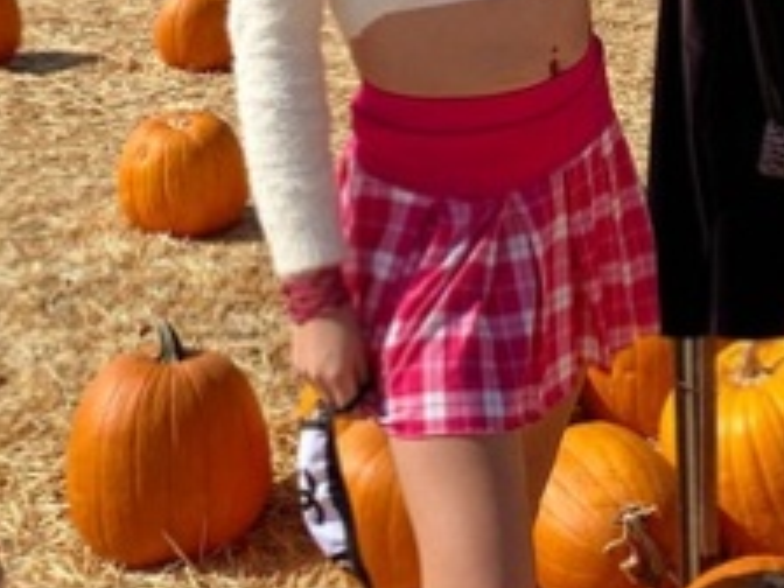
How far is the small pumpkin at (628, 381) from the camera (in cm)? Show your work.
Endpoints: (646, 337), (646, 439)
True size ≈ 23.4 cm
Apparent size = 439 - 337 = 102 px
Focal length ≈ 1890 px
Depth = focal length * true size / apparent size = 1890 * 23.4 / 102 = 433.6 cm
